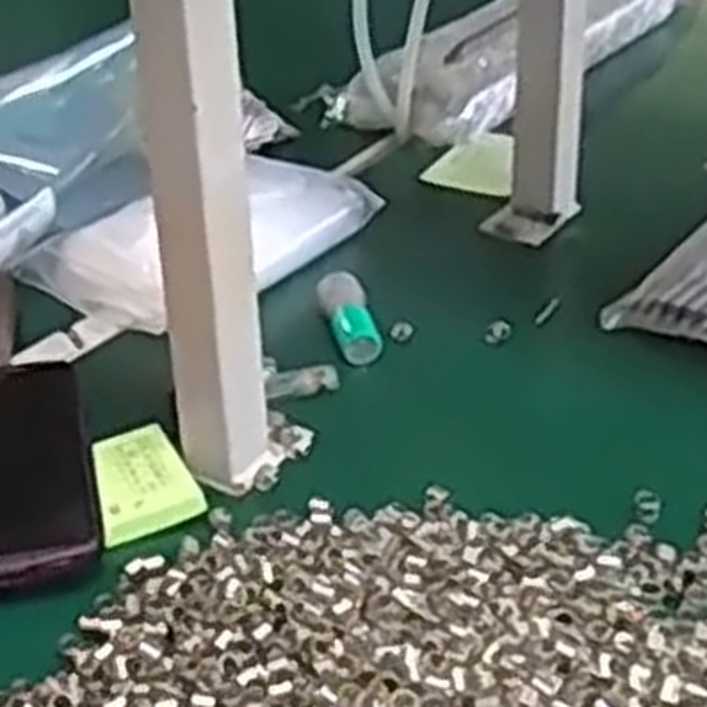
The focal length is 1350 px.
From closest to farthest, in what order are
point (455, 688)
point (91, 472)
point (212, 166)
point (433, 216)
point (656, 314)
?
1. point (455, 688)
2. point (212, 166)
3. point (91, 472)
4. point (656, 314)
5. point (433, 216)

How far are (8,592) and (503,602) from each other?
0.204 meters

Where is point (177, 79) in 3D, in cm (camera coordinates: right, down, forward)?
(-7.0, -10.9, 52.8)

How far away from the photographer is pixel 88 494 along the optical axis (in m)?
0.604

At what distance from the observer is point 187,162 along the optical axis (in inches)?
21.58

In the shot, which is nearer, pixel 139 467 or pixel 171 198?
pixel 171 198

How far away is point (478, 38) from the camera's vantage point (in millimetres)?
1076

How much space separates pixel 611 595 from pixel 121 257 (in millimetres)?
366

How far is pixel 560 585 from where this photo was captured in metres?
0.555

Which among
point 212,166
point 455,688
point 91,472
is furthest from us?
point 91,472

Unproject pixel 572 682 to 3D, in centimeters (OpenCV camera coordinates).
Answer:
(7.6, 11.6, 49.5)

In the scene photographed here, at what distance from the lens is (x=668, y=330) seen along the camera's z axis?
29.60 inches

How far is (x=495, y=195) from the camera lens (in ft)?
3.002

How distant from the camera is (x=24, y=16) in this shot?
1.965 m

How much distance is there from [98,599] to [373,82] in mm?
570

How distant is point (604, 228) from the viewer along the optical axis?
871 millimetres

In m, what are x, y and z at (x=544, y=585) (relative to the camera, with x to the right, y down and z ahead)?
(0.075, 0.092, 0.556)

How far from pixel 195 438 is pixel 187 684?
0.502 feet

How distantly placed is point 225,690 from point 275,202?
1.229 feet

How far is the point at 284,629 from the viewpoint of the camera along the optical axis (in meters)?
0.526

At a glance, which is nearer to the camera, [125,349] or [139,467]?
[139,467]

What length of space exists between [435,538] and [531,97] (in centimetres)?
36.7

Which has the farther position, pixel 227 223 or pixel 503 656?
pixel 227 223
